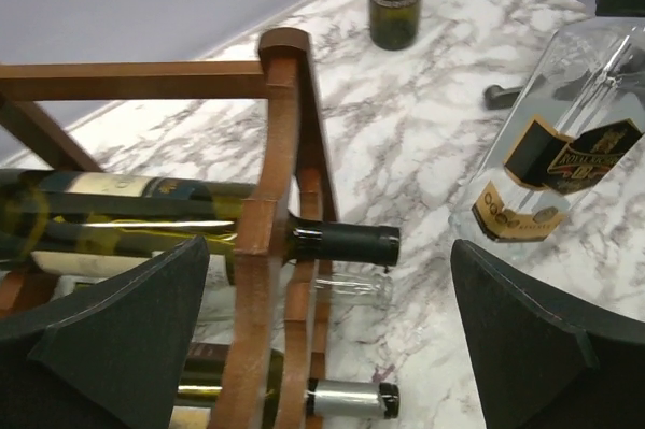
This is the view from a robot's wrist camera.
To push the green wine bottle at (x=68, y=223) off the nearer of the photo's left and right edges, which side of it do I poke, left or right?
right
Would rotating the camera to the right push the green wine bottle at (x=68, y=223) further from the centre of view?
yes
